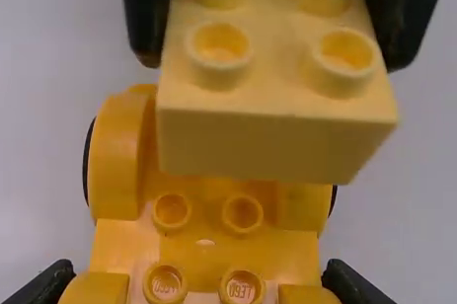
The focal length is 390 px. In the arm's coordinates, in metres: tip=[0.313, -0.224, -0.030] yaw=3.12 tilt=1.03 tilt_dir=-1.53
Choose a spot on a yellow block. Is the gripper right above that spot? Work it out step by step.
Yellow block: pixel (275, 92)
Spot straight below the gripper: (195, 282)
Offset right in the image ≈ 0.018 m
Offset up in the image ≈ 0.012 m
Image right, in the arm's axes = (cos(yaw), sin(yaw)) = (cos(3.12), sin(3.12)) = (-1.000, 0.022)
Image up, in the arm's axes = (-sin(yaw), cos(yaw)) = (-0.022, -1.000)
Move = offset right * image right + offset up * image up = 0.018 * (-1.000, 0.022) + 0.012 * (-0.022, -1.000) = (-0.018, -0.012) m
Goal = tip + move = (0.313, -0.224) + (-0.018, -0.012) = (0.295, -0.236) m
Length of the move = sqrt((-0.018)^2 + (-0.012)^2) = 0.022 m
Lined up (within 0.02 m)? 0.022 >= 0.02, so no
